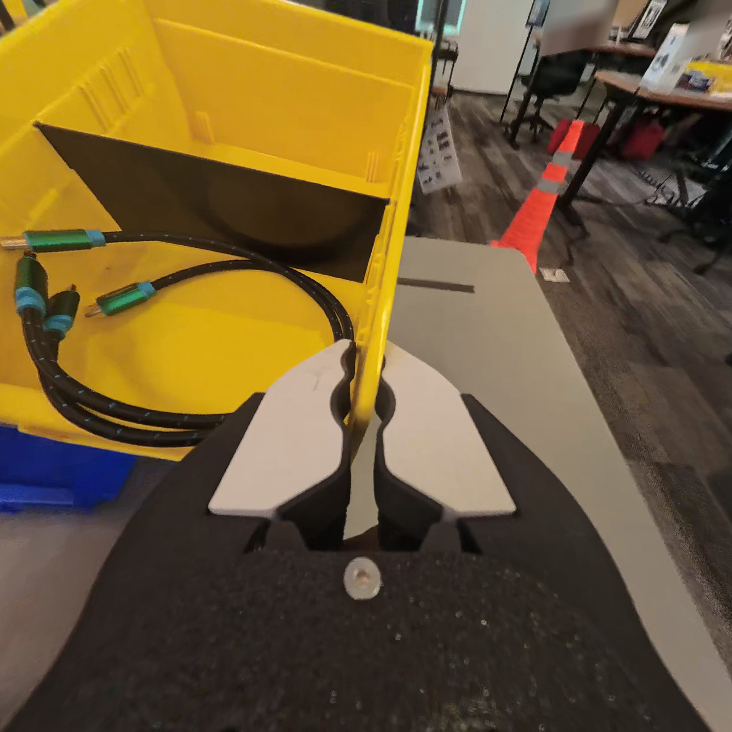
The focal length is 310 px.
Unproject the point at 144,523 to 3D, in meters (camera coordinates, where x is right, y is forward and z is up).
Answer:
(-0.043, 0.060, -0.031)

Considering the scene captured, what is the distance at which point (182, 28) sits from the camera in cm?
21.9

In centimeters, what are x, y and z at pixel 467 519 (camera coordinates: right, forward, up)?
(2.1, 6.2, -3.1)

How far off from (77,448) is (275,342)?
0.280m

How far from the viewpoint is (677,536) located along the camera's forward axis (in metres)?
0.965

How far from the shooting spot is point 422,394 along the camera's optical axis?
9.4 cm

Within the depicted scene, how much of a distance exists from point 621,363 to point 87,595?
6.086 feet

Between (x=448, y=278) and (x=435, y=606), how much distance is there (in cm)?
58.9

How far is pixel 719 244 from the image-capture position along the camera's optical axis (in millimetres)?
2261

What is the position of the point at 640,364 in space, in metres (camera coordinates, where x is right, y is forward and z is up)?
(1.287, 1.441, 0.008)

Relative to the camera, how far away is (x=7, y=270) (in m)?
0.162

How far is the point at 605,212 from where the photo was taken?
2.543m

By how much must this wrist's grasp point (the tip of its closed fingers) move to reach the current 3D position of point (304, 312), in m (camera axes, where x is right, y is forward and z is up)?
(-0.044, 0.081, 0.029)

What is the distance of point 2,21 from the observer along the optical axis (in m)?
1.755

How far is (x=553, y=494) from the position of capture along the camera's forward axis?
66 millimetres

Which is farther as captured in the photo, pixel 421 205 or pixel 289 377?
pixel 421 205

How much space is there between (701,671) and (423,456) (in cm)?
38.7

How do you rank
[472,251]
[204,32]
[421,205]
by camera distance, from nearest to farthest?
[204,32] → [472,251] → [421,205]

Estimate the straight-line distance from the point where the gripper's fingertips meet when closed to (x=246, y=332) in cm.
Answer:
10.7

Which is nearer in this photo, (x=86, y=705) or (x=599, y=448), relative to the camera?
(x=86, y=705)

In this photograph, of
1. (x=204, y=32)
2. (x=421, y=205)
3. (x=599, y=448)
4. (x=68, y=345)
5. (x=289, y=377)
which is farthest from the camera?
(x=421, y=205)

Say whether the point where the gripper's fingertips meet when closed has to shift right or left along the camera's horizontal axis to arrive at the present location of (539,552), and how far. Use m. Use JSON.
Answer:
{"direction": "right", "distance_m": 0.032}

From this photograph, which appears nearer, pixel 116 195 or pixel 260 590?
pixel 260 590

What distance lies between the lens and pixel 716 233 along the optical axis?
2231mm

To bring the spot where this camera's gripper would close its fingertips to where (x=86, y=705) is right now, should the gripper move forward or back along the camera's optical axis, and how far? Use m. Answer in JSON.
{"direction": "back", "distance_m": 0.106}

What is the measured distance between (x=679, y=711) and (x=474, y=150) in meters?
4.181

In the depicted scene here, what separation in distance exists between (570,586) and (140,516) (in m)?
0.080
